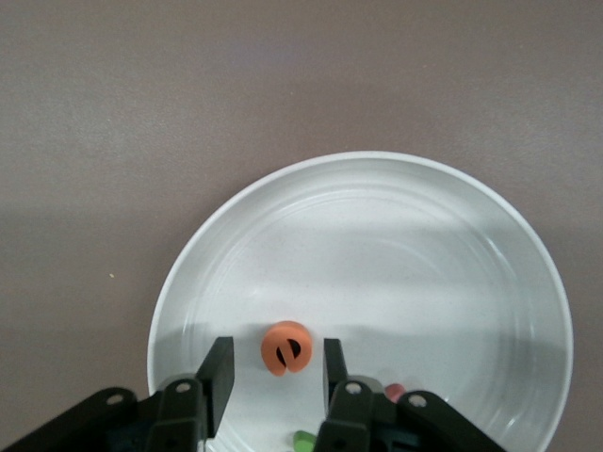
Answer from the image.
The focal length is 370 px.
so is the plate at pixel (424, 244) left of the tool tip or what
no
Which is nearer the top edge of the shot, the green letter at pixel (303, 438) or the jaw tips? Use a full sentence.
The jaw tips are nearer the top of the shot than the green letter at pixel (303, 438).
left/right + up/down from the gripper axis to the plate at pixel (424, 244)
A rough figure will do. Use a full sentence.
It's 7 cm to the right and 5 cm up in the gripper's frame.
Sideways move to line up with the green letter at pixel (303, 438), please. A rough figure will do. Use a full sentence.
The arm's lateral step to align the jaws with the green letter at pixel (303, 438) is 1 cm to the right.
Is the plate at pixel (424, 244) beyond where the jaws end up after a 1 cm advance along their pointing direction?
yes
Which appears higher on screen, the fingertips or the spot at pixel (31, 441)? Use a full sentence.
In the photo, the fingertips appear higher than the spot at pixel (31, 441).
